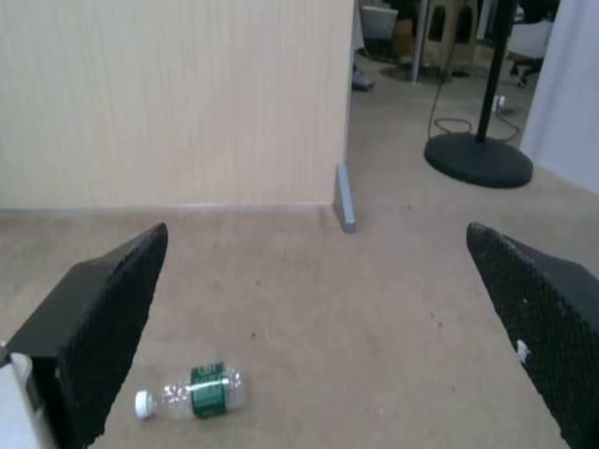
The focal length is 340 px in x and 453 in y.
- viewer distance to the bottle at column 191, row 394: 21.1 in.
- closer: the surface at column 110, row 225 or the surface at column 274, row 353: The surface at column 274, row 353.
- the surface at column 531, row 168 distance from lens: 52.8 in.
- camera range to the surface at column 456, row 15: 113.5 in.
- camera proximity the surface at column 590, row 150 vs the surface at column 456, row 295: The surface at column 456, row 295.
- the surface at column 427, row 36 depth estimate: 116.6 in.
